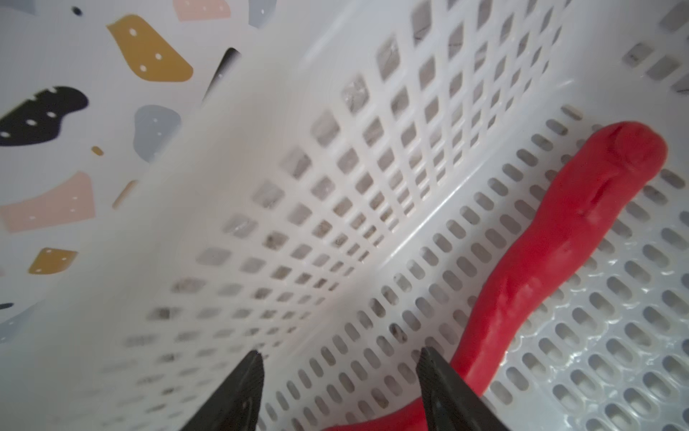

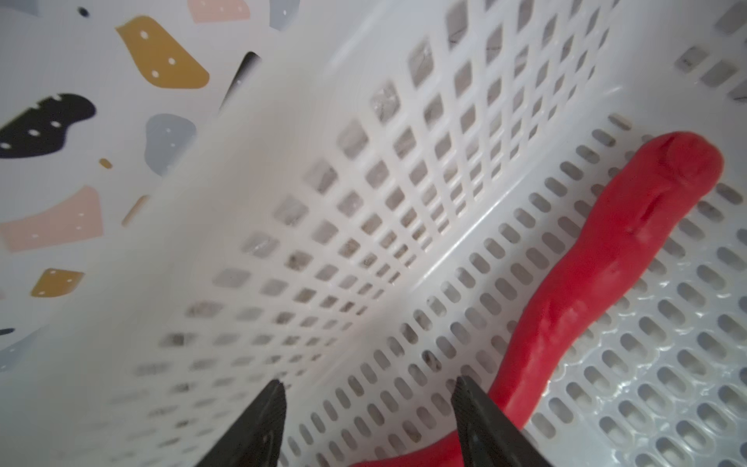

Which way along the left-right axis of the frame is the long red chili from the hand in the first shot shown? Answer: Right
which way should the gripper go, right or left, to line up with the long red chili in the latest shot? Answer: Right
